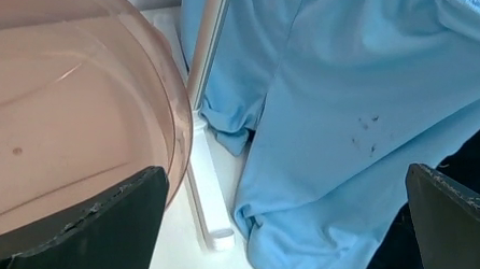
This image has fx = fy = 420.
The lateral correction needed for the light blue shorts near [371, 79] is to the right.
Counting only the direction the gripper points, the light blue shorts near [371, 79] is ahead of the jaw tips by 20.2 centimetres.
